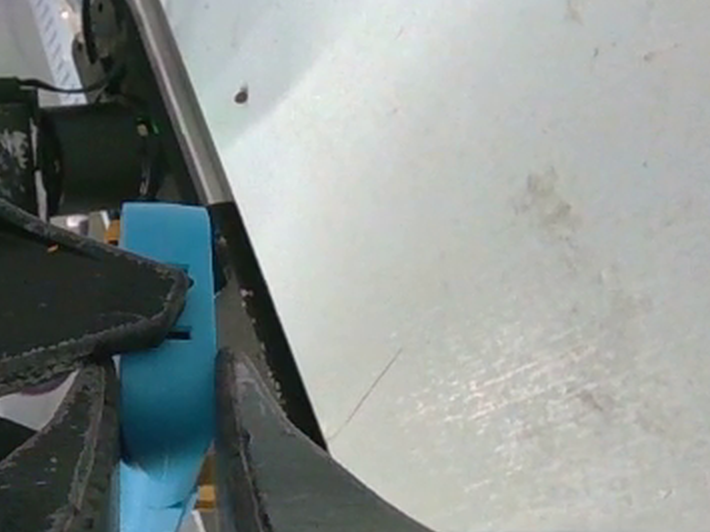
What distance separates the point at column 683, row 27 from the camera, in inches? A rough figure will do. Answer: 10 in
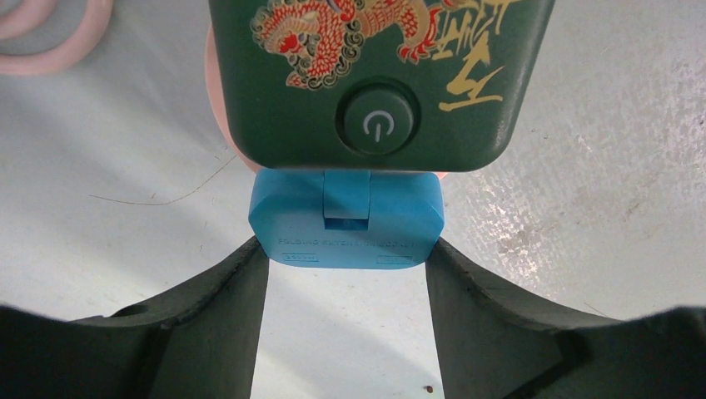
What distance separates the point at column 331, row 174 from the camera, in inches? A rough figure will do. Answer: 4 in
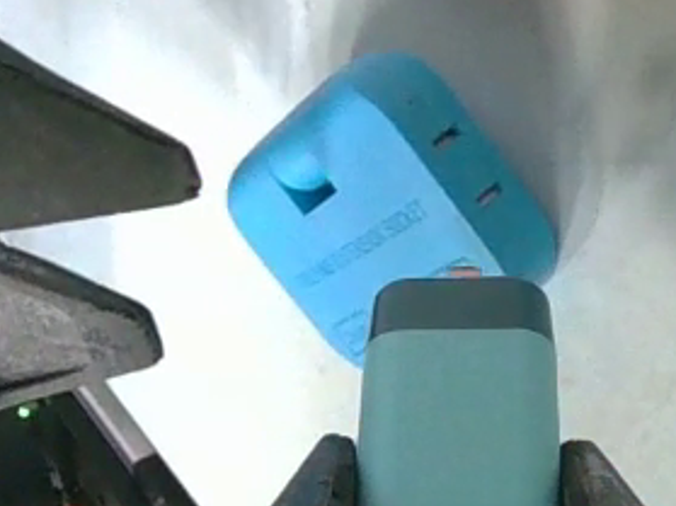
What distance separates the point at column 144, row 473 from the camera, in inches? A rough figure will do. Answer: 16 in
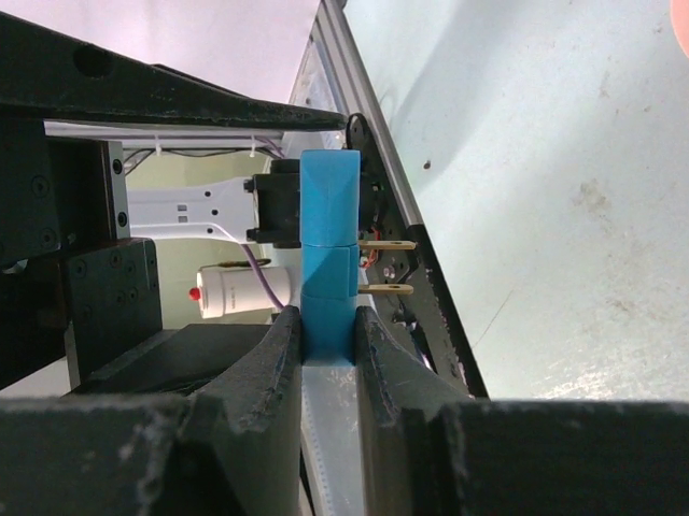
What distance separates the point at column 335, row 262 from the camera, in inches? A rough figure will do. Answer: 5 in
